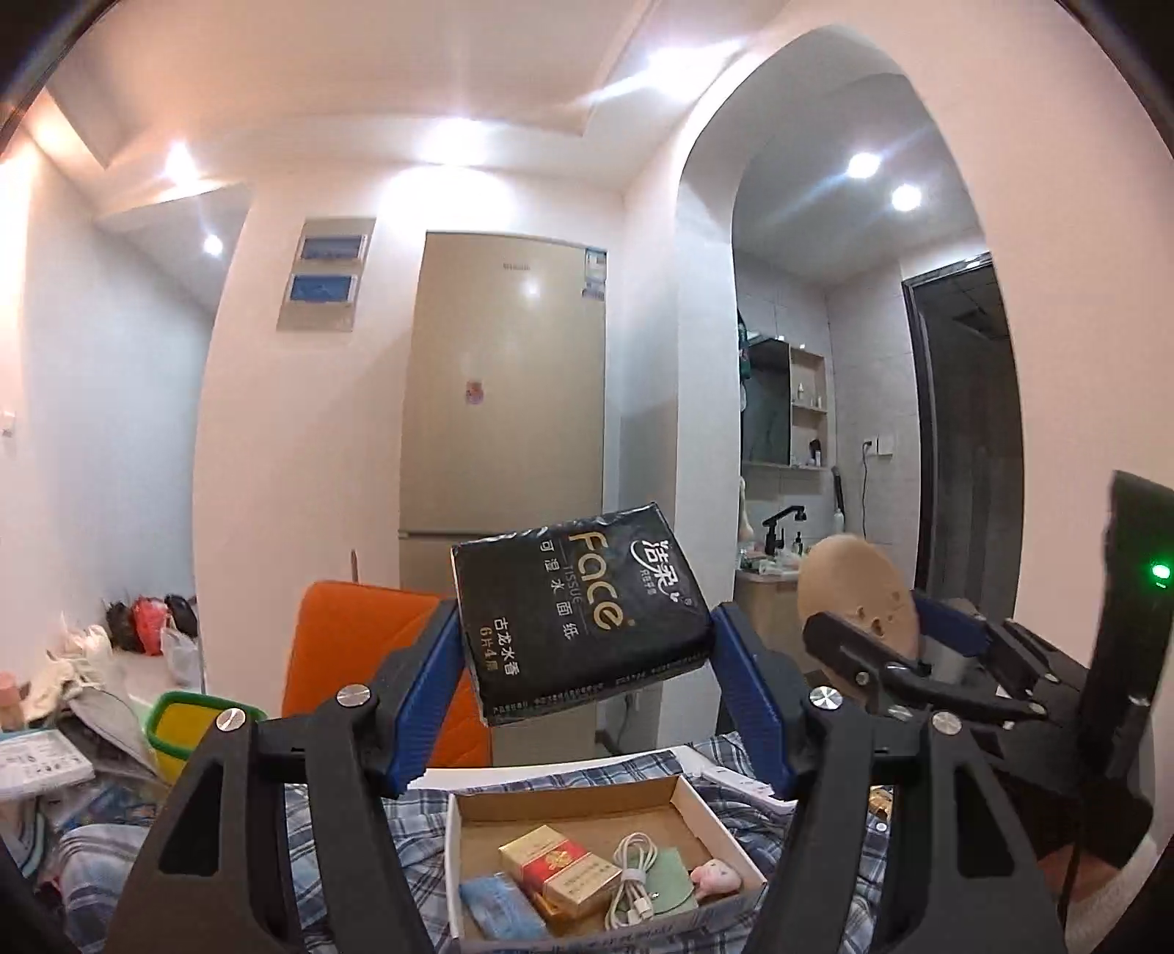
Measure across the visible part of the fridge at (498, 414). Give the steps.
True size: about 51.1 cm
Edge pixels: (403, 413), (603, 417)
Apparent size = sqrt((603 - 403)^2 + (417 - 413)^2) = 200 px
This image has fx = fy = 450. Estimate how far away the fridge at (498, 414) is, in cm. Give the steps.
Depth = focal length * true size / apparent size = 450 * 51.1 / 200 = 115.0 cm
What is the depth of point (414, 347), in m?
1.029
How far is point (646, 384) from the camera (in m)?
1.540
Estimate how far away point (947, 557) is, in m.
1.881
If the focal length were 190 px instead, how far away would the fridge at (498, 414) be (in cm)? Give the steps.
Depth = focal length * true size / apparent size = 190 * 51.1 / 200 = 48.5 cm
